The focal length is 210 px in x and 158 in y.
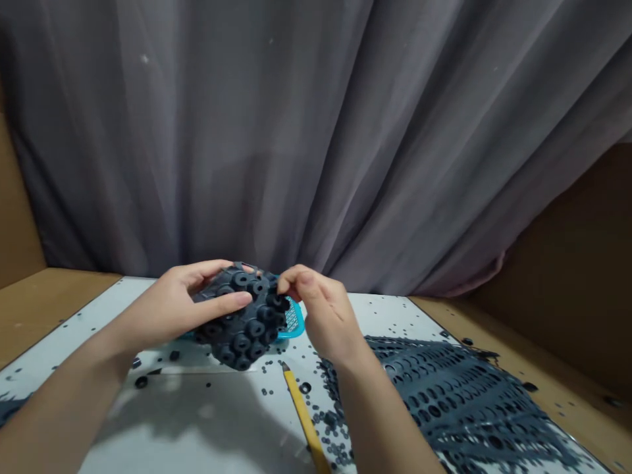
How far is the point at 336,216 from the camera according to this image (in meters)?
0.433

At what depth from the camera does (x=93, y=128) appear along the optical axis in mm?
256

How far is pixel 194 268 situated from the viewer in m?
0.163

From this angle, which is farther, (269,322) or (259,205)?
(259,205)

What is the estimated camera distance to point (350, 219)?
49.2cm

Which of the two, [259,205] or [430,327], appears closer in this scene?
[259,205]

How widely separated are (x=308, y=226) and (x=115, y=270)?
0.496 m

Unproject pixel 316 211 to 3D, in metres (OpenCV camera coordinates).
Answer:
(-0.001, -0.071, 0.435)

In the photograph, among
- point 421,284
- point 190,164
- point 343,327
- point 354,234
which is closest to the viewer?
point 343,327

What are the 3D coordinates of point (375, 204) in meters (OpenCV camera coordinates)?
(0.121, -0.093, 0.482)

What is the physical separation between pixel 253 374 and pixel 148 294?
0.290 meters

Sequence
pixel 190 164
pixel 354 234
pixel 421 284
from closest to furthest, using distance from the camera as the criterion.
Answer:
pixel 190 164 → pixel 354 234 → pixel 421 284

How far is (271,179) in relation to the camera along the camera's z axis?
14.62 inches

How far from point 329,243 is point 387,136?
27.5 cm

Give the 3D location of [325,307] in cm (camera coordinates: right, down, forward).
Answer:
(0.6, 7.4, 17.1)

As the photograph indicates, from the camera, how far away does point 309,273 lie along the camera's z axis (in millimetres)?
175

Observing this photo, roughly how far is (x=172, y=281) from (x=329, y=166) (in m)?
0.352

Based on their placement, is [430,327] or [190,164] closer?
[190,164]

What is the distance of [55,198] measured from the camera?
0.312 meters

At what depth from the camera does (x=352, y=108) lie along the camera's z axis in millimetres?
335

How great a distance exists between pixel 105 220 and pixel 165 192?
0.181 meters

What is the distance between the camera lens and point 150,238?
0.393m

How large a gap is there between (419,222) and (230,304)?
1.645ft
